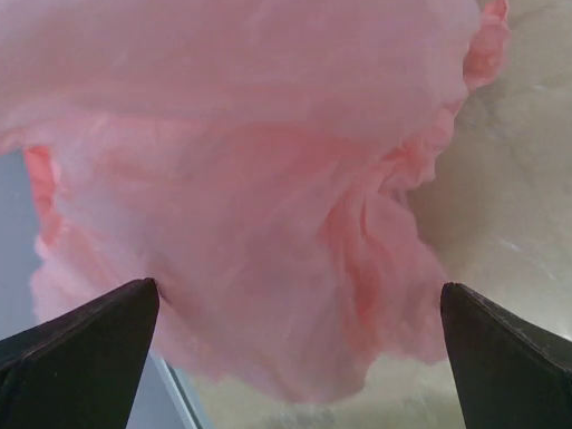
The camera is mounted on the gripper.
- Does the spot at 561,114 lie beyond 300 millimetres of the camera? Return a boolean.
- False
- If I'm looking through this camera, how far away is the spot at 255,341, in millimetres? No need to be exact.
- 157 millimetres
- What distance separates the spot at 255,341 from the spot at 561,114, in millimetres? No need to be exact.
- 134 millimetres
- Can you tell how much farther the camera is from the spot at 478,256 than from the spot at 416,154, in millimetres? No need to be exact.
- 34 millimetres
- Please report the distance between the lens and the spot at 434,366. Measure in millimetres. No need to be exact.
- 218 millimetres
